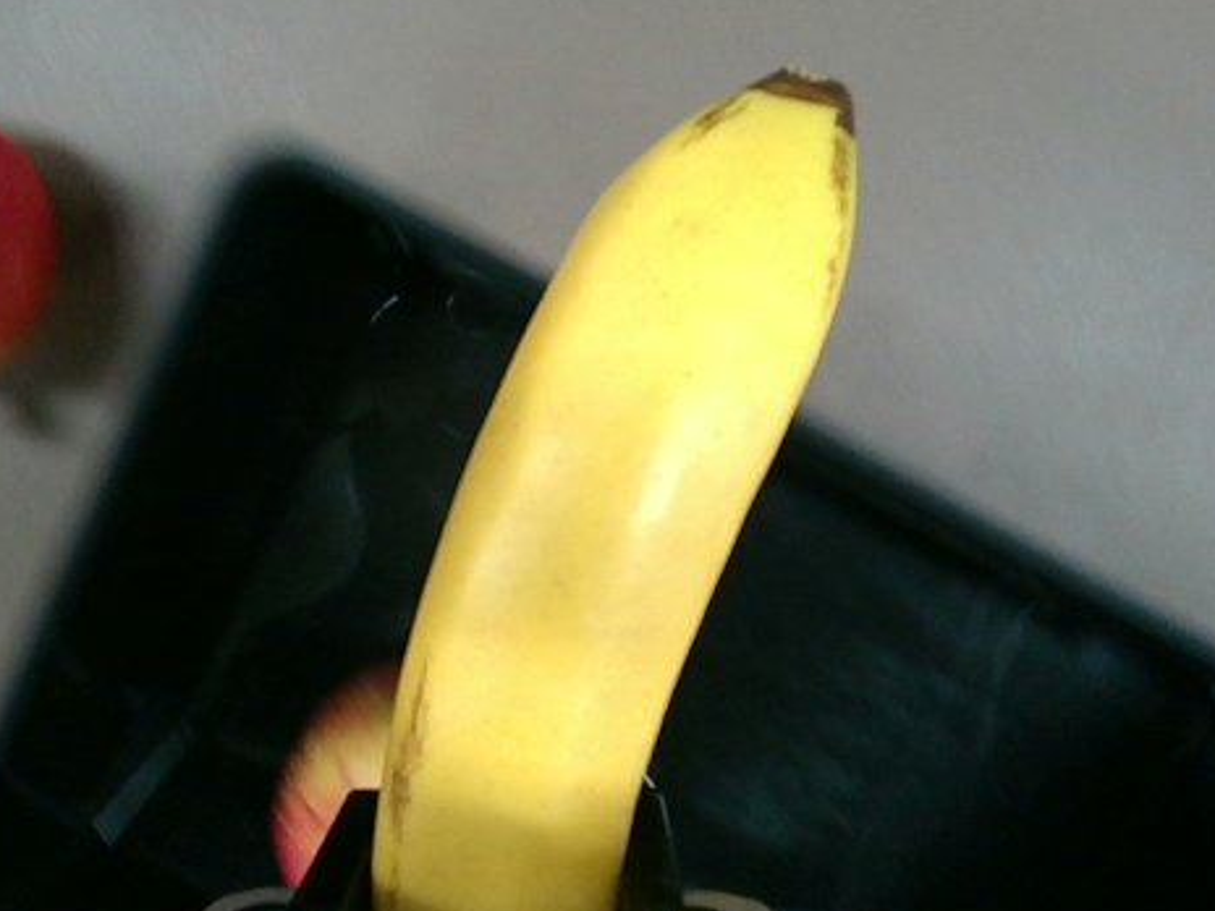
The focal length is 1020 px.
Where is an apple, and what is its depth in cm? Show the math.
Pixel: (328, 763)
Edges: (281, 868), (394, 664)
Size in the image = sqrt((394 - 281)^2 + (868 - 664)^2) = 233 px
Physical size ≈ 6.2 cm
Depth = focal length * physical size / size in the image = 1020 * 6.2 / 233 = 27.1 cm
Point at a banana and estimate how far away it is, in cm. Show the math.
Pixel: (585, 592)
Edges: (437, 545), (697, 626)
Size in the image = sqrt((697 - 437)^2 + (626 - 545)^2) = 272 px
Physical size ≈ 3.3 cm
Depth = focal length * physical size / size in the image = 1020 * 3.3 / 272 = 12.4 cm
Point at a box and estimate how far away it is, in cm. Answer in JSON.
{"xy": [978, 752], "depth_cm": 32.2}
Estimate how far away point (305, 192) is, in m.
0.22
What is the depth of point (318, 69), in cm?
28.6
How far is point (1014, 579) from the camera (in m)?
0.31
